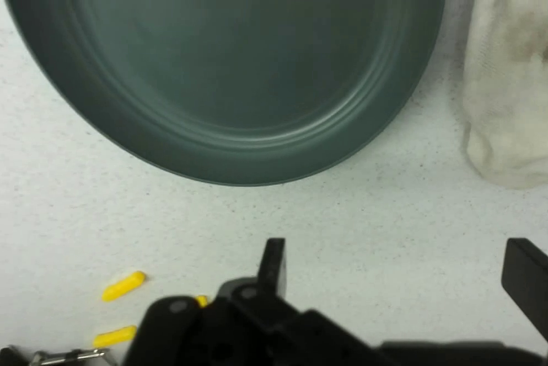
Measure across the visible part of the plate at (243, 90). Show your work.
Physical size ≈ 23.3 cm
Edge pixels: (61, 92), (411, 92)
Size in the image = 411 - 61 = 350 px
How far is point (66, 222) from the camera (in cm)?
37.8
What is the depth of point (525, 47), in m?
0.291
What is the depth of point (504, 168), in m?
0.358
